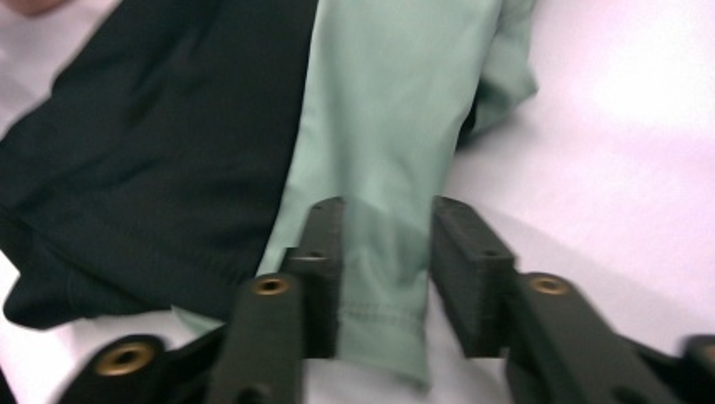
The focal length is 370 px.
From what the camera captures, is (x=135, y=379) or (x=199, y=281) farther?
(x=199, y=281)

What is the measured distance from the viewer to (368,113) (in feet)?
0.39

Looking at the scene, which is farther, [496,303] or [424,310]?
[424,310]

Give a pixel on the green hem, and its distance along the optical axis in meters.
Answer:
(381, 330), 0.094 meters

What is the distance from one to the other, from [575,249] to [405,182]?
2.20 inches

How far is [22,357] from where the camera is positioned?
0.448ft

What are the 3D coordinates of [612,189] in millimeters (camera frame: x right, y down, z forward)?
(83, -4, 118)

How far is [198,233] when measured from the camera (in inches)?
4.50

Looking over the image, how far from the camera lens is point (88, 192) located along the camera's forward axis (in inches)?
4.77

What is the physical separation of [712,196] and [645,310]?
45 millimetres

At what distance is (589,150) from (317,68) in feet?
0.32

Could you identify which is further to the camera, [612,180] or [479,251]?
[612,180]

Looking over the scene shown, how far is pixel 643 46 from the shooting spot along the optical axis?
0.15m

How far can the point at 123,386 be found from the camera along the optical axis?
52 millimetres

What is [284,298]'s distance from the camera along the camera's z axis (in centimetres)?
6.6

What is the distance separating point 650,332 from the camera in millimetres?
96

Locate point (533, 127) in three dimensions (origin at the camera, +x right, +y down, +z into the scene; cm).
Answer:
(6.7, -2.9, 13.7)

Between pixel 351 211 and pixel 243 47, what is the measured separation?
0.07 meters
